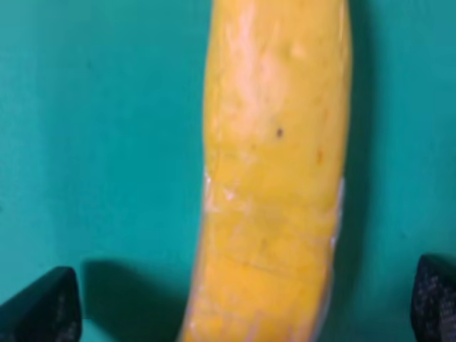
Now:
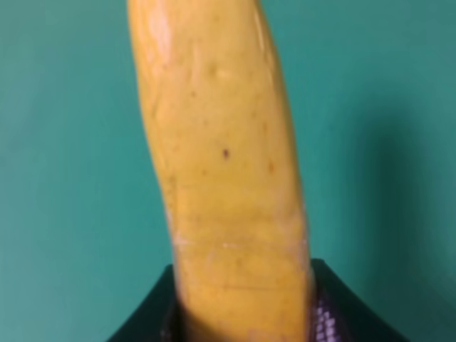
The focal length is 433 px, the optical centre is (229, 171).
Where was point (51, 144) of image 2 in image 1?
out of view
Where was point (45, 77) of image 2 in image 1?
out of view
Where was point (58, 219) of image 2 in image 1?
out of view
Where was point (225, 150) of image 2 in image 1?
moved
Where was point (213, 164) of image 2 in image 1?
moved
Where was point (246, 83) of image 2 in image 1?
moved
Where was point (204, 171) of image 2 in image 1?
moved
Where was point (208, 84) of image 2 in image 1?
moved
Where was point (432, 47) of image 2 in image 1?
[435, 25]
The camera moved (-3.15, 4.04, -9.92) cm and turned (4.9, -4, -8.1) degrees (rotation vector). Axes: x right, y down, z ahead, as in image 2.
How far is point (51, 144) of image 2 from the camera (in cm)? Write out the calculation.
In image 1: out of view, so can't triangulate
Estimated depth ≈ 25.0 cm
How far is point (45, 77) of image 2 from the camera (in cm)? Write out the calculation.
In image 1: out of view, so can't triangulate
Estimated depth ≈ 24.5 cm
